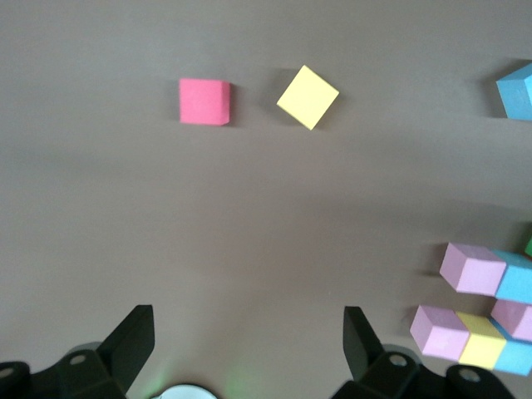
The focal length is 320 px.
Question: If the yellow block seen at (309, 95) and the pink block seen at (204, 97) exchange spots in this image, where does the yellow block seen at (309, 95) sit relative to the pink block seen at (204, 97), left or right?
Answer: left

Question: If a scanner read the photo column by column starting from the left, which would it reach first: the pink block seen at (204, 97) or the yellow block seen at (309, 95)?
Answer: the pink block

